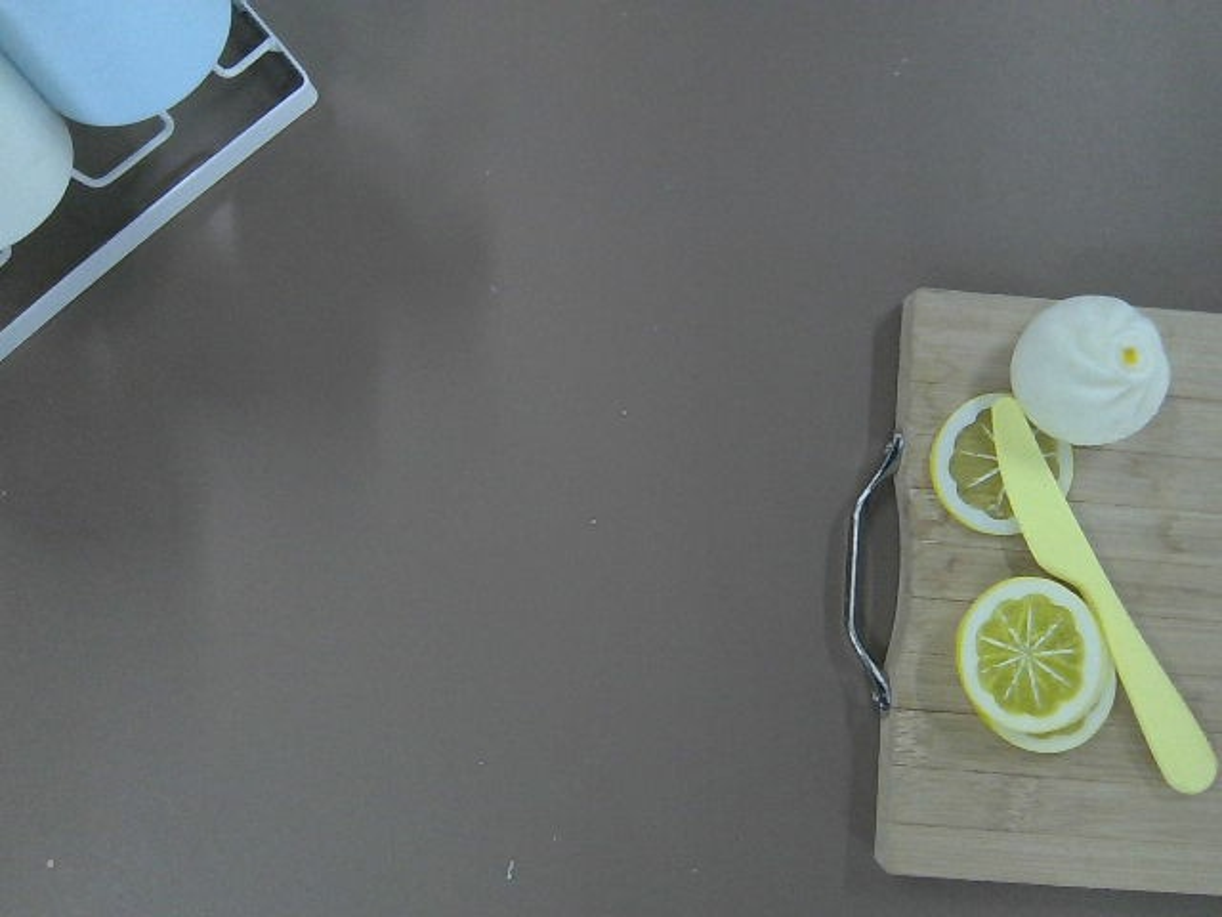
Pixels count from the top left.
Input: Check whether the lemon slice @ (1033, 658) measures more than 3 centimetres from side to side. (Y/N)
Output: Y.
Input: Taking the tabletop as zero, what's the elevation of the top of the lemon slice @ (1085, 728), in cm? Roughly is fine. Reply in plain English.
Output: Its top is 3 centimetres up.
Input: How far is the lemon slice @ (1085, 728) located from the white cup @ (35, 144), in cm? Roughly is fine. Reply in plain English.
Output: Best guess: 43 centimetres.
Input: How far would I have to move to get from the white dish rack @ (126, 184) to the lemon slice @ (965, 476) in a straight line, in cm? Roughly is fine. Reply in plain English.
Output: It comes to 38 centimetres.
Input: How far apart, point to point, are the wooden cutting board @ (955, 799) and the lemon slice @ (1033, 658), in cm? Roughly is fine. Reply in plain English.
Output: ~6 centimetres
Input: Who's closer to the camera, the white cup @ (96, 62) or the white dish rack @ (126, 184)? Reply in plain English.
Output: The white cup sits closer.
